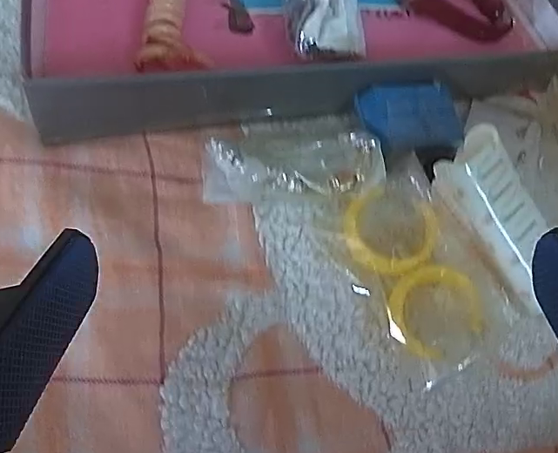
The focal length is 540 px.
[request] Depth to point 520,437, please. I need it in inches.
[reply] Its depth is about 7.6 inches.
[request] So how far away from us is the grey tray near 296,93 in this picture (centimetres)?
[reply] Maybe 21.4 centimetres.
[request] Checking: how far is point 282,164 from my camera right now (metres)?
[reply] I'd estimate 0.201 metres.
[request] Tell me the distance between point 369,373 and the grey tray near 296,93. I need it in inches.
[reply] That's roughly 4.5 inches.
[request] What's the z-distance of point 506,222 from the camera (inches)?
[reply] Estimated at 7.5 inches.
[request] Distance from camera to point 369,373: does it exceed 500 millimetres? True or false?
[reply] False
